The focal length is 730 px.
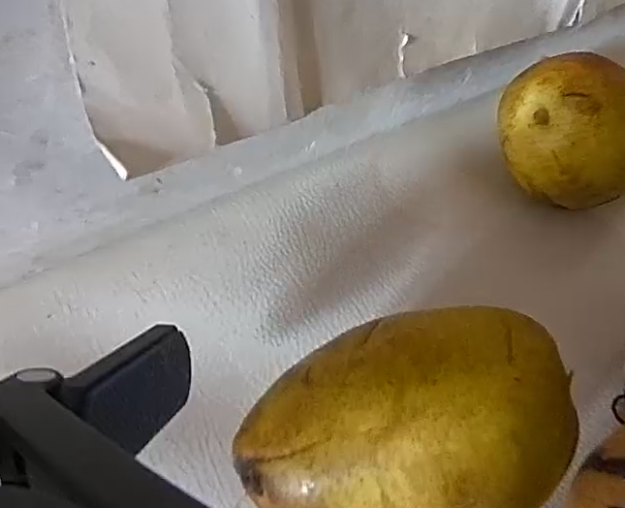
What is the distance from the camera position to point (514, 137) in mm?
216

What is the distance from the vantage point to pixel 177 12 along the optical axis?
14.7 centimetres

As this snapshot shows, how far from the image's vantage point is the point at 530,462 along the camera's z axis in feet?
0.433

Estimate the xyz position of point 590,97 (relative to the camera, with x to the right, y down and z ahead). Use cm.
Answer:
(8.4, -4.7, 20.2)

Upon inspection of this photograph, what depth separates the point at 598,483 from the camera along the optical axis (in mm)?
141

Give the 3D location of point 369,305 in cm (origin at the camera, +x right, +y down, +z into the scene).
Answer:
(1.6, 1.5, 20.2)

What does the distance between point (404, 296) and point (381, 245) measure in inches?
0.74

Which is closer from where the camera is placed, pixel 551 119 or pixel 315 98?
pixel 315 98

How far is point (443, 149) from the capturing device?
0.243m

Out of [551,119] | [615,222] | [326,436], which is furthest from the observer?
[615,222]

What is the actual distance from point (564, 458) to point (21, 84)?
0.145 m

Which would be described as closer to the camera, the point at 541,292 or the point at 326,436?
the point at 326,436

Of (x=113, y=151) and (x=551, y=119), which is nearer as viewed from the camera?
(x=113, y=151)

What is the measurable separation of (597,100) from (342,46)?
0.081 m

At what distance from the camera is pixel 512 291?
0.213 m

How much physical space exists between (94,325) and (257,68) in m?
0.079

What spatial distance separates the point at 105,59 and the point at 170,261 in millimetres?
72

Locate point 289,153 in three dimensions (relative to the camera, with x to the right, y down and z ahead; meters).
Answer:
(-0.007, -0.031, 0.222)

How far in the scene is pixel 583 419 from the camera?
0.188 metres

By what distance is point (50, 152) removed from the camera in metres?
0.173

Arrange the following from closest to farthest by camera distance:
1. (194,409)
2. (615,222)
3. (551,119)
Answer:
(194,409)
(551,119)
(615,222)

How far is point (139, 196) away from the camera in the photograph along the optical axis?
203 millimetres

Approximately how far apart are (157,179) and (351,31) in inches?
2.72
